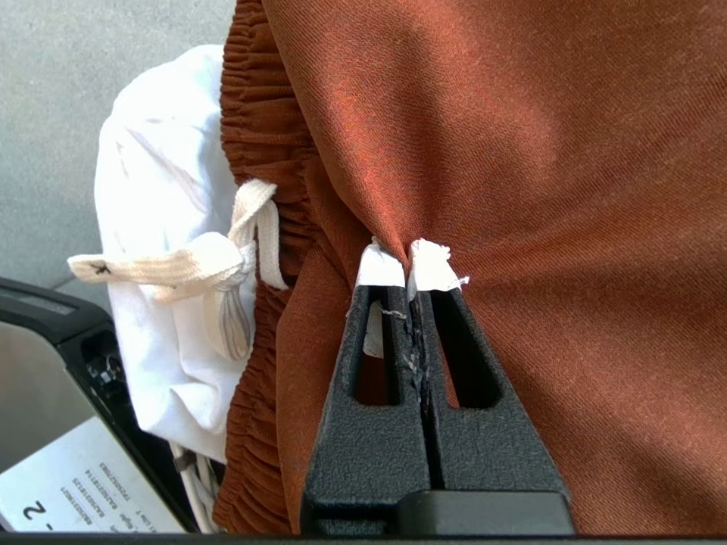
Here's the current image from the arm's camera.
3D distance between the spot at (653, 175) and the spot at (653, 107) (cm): 1.6
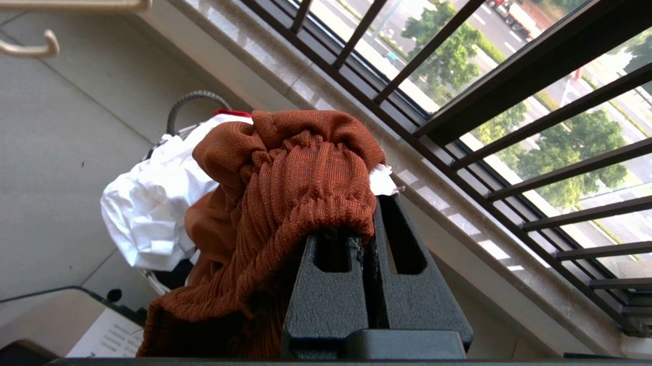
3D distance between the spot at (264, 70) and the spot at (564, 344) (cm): 121.4
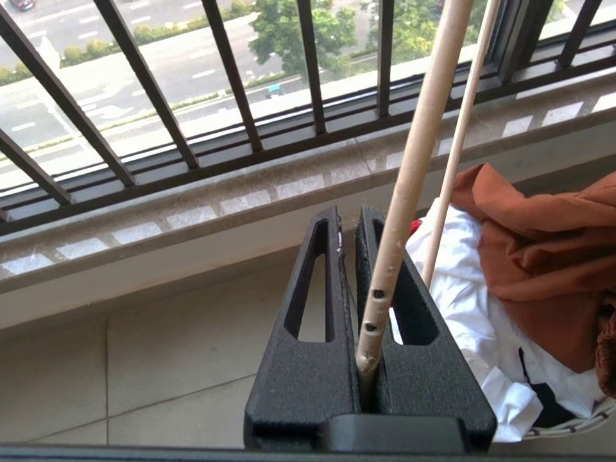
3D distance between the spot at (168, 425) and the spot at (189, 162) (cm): 56.0
